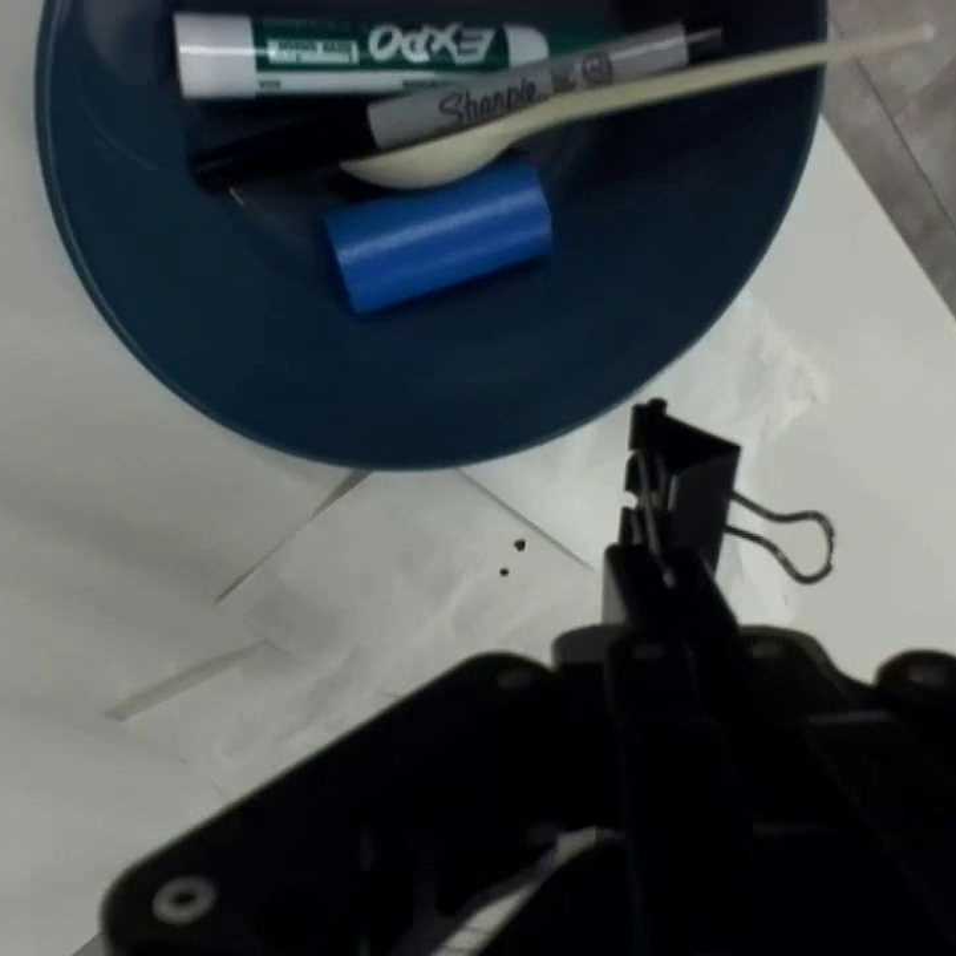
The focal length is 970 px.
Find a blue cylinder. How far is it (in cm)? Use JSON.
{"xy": [438, 240], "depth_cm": 27.1}
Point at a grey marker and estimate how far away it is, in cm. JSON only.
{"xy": [557, 79], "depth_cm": 24.2}
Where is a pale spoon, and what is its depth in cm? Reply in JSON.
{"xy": [430, 162], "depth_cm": 25.2}
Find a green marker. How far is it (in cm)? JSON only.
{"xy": [369, 56], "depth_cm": 24.0}
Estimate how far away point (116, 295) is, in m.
0.22
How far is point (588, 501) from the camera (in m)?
0.40
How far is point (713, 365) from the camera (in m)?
0.37
